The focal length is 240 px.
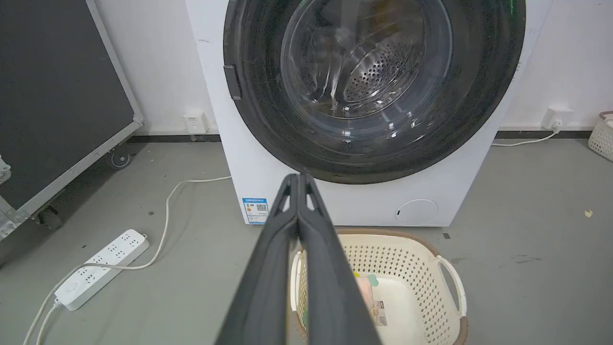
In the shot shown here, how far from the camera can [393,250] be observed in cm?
54.2

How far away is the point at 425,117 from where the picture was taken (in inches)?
18.05

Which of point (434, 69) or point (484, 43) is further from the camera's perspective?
point (434, 69)

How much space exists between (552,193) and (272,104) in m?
1.019

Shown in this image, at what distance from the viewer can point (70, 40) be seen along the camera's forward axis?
0.751m

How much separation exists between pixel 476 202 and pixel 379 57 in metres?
0.637

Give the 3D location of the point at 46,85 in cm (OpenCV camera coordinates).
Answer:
(-81.2, -25.3, 69.2)

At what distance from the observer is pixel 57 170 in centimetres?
73.7

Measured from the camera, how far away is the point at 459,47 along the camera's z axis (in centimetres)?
38.2

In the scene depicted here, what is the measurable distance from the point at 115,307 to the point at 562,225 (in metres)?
1.298

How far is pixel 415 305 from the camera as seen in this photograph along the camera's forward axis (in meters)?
0.520

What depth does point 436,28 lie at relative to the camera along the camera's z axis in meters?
0.399

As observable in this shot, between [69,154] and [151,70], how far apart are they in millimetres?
461

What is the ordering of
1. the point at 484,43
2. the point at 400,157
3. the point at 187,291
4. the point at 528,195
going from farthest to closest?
the point at 528,195 → the point at 187,291 → the point at 400,157 → the point at 484,43

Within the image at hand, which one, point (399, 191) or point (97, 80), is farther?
point (97, 80)

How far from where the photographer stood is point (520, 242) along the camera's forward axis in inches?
25.41

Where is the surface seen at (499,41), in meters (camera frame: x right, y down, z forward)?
(0.309, -0.195, 0.351)

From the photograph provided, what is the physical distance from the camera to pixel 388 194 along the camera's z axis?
0.605 metres

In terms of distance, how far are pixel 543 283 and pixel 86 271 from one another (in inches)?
47.56

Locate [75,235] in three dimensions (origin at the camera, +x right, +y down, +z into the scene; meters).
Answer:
(-0.778, 0.239, 0.762)

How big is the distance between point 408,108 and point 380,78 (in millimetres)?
86

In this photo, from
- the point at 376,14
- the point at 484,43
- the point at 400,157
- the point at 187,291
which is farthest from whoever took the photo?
the point at 187,291

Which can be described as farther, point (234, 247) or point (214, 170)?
point (214, 170)
